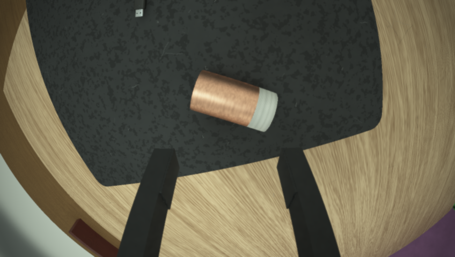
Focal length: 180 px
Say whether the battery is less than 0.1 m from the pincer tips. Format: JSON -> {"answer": true}
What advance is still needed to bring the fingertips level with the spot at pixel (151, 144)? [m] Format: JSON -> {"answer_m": 0.067}
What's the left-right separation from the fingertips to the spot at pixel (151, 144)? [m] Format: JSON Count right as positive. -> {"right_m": -0.084}
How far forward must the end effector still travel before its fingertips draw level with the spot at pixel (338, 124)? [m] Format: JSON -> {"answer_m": 0.057}
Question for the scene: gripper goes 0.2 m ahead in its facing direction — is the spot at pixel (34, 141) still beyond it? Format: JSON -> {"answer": false}
